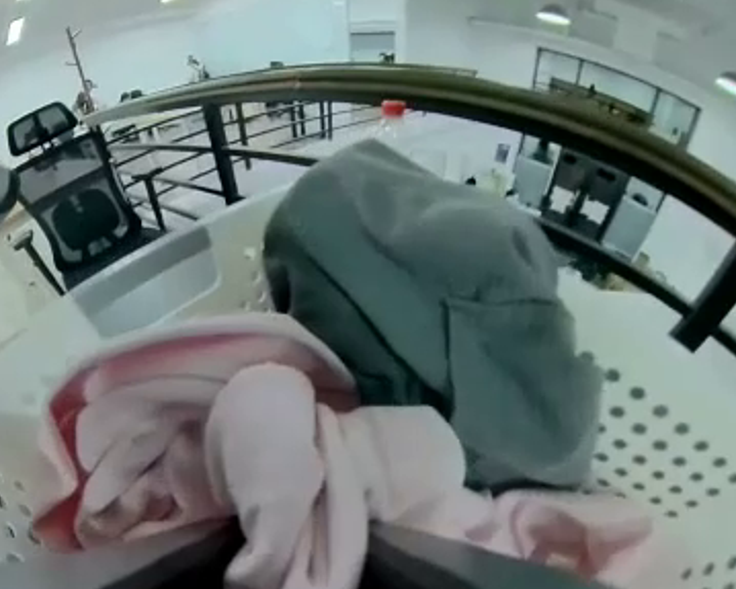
Which lies at the greater depth: point x=534, y=432 or point x=158, y=321?
Answer: point x=158, y=321
Check the photo: how much farther is point x=456, y=171 than point x=273, y=214? In cm, please. Round it. Leave out the unit.
Answer: 673
Which is farther out, point x=417, y=218 or point x=488, y=175?
Answer: point x=488, y=175
depth of point x=185, y=282
In cm, please. Round it. Leave out the unit.
Answer: 16
